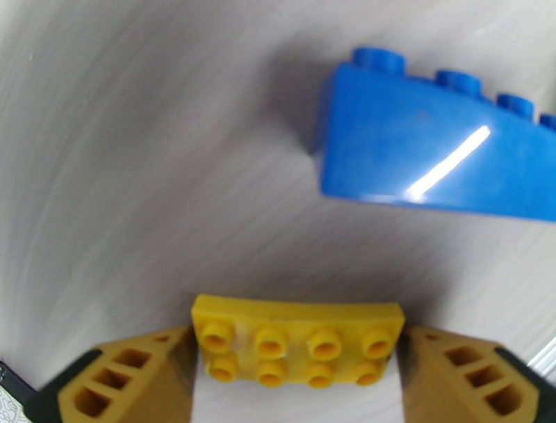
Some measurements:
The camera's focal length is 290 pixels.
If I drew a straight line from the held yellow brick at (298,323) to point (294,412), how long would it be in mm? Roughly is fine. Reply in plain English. The distance of the held yellow brick at (298,323) from point (294,412) is about 73 mm.
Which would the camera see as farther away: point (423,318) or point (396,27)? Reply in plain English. Ranking point (423,318) and point (396,27) by depth, the farther comes out as point (423,318).
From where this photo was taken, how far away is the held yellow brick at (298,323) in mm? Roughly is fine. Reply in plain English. From the viewpoint of this photo, the held yellow brick at (298,323) is 77 mm away.
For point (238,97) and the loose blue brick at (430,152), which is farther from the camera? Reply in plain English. Out of point (238,97) and the loose blue brick at (430,152), the one further from the camera is point (238,97).
